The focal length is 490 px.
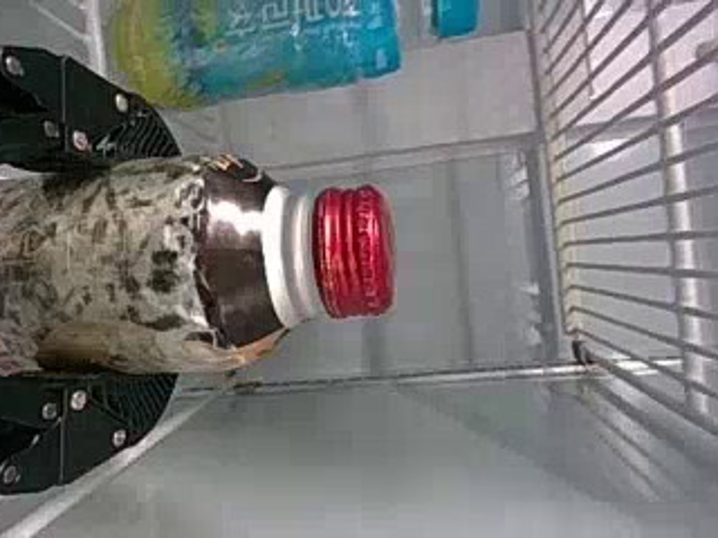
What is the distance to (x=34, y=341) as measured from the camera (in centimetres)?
14.4

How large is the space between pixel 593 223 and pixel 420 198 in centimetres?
14.2

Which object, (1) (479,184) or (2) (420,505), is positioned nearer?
(2) (420,505)

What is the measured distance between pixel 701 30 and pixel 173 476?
480 mm

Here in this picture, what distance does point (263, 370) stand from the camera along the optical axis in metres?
0.431

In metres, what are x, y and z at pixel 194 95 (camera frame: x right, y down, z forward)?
(-0.096, -0.102, 0.280)

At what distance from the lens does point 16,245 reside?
0.463ft

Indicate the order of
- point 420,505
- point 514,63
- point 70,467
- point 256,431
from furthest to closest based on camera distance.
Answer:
point 514,63, point 256,431, point 420,505, point 70,467

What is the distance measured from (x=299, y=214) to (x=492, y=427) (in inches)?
7.71

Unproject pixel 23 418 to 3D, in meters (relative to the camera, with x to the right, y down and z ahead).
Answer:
(-0.077, 0.034, 0.109)

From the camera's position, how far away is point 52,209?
141 mm

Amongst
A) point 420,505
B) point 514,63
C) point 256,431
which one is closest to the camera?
point 420,505

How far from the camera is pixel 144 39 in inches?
10.27

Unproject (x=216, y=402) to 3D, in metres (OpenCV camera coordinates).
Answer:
(-0.113, 0.105, 0.381)

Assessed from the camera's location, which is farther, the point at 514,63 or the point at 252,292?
the point at 514,63

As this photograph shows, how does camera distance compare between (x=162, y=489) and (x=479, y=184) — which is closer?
(x=162, y=489)

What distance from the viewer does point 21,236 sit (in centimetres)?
14.1

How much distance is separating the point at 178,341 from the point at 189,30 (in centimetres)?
20.0

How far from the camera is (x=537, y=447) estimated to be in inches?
9.61

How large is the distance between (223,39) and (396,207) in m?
0.211

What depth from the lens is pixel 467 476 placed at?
0.718ft

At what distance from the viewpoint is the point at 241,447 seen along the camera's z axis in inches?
11.01

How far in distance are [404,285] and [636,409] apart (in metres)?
0.199
